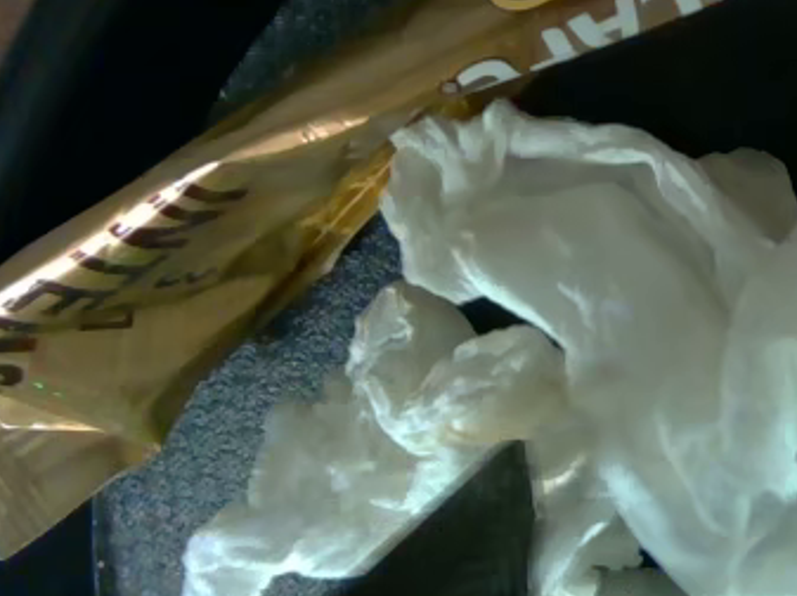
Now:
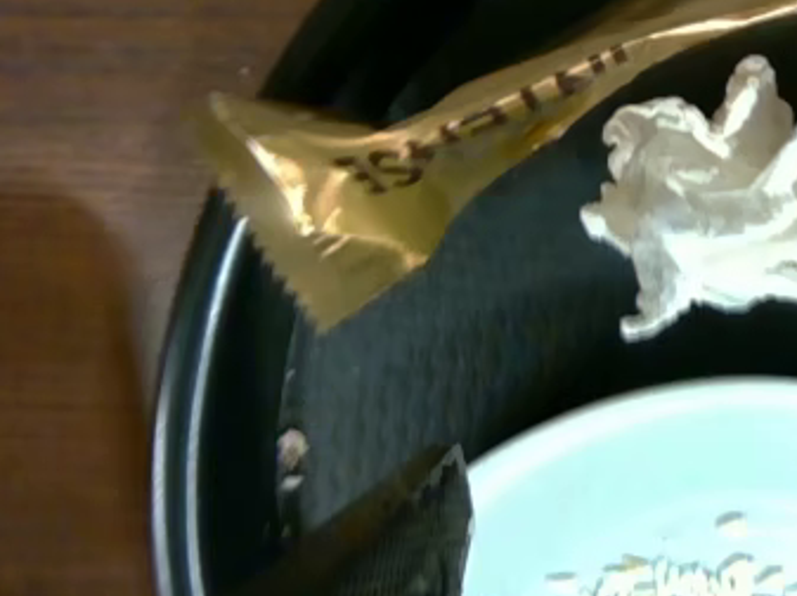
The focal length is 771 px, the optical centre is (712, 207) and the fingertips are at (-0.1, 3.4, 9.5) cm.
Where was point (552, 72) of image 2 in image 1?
[106, 226]
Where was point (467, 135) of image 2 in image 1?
[35, 317]
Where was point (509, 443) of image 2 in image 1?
out of view
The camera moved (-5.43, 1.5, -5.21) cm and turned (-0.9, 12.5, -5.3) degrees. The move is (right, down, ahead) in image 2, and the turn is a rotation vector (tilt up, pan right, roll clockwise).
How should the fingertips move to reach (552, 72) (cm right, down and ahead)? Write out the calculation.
Match in image 1: (106, 226)
Lens distortion: small
Without the rotation = (106, 226) rotated by (0.9, -12.5, 5.3) degrees = (-227, 138)
Shift in x = -227 - 552 = -779 px
Pixels from centre = -227 - 712 = -939 px
Depth = (focal length * move right - pixels from centre * move ahead) / shift = (771 * (-5.43) - (-939) * (-5.21)) / (-779) = (-4186.53 - 4892.19) / (-779) = -9078.72 / (-779) = 11.7 cm
Right of the camera = (x - centre x) * depth / focal length = (552 - 712) * 11.7 / 771 = -2.4 cm
Down from the camera = (y - centre y) * depth / focal length = (72 - 207) * 11.7 / 771 = -2.0 cm
Offset = (right, down, depth) - fingertips = (-2.4, -2.0, 11.7) - (-0.1, 3.4, 9.5) = (-2.3, -5.4, 2.2) cm
Between the fingers? no
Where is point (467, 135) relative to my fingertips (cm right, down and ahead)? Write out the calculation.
Match in image 1: (35, 317)
Lens distortion: small
Without the rotation = (35, 317) rotated by (0.9, -12.5, 5.3) degrees = (-349, 244)
Shift in x = -349 - 467 = -816 px
Pixels from centre = -349 - 712 = -1061 px
Depth = (focal length * move right - pixels from centre * move ahead) / shift = (771 * (-5.43) - (-1061) * (-5.21)) / (-816) = (-4186.53 - 5527.81) / (-816) = -9714.34 / (-816) = 11.9 cm
Right of the camera = (x - centre x) * depth / focal length = (467 - 712) * 11.9 / 771 = -3.8 cm
Down from the camera = (y - centre y) * depth / focal length = (135 - 207) * 11.9 / 771 = -1.1 cm
Offset = (right, down, depth) - fingertips = (-3.8, -1.1, 11.9) - (-0.1, 3.4, 9.5) = (-3.7, -4.5, 2.4) cm
Between the fingers? no
